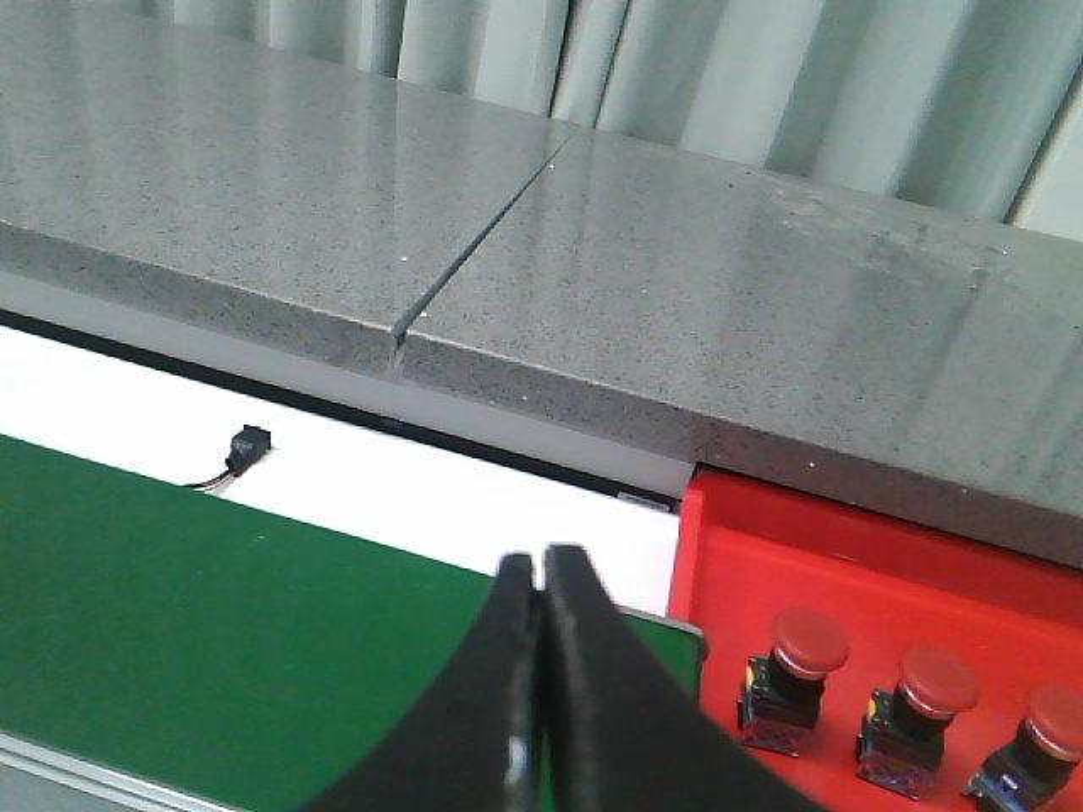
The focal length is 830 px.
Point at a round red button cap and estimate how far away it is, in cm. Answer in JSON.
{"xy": [934, 675], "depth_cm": 41.0}
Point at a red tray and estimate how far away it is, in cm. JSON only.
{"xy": [765, 548], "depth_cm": 58.4}
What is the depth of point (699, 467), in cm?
57.9
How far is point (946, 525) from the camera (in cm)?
54.8
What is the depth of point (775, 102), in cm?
106.4
